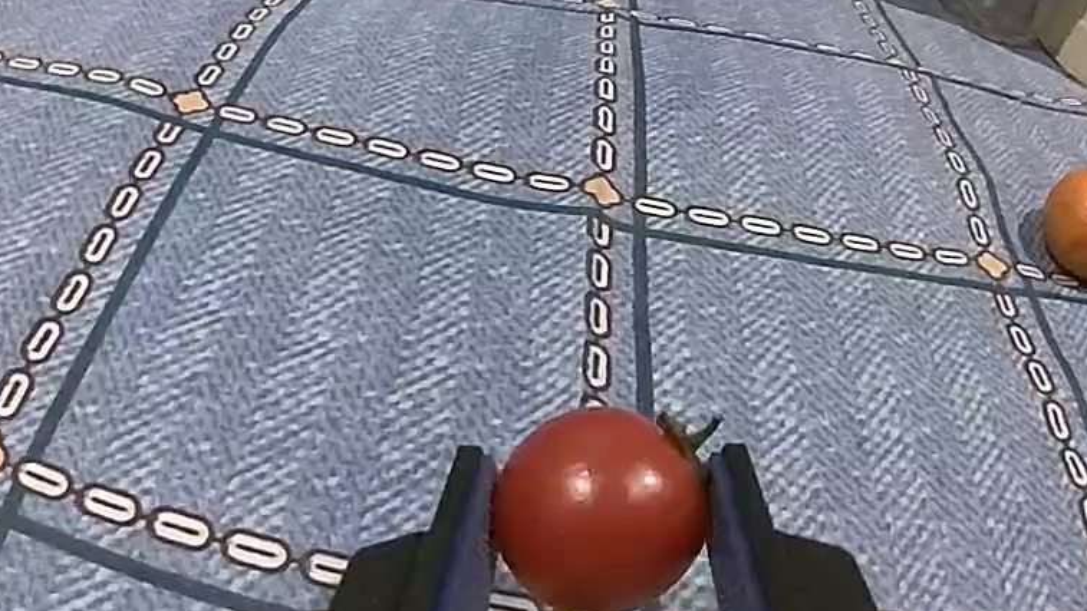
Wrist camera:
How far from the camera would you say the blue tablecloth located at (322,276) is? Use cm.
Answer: Approximately 20.8 cm.
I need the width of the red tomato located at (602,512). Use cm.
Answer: It's about 3.0 cm across.
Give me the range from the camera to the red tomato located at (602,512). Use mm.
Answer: Roughly 110 mm.
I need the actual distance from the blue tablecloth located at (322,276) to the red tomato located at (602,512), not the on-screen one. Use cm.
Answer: Just about 12.2 cm.
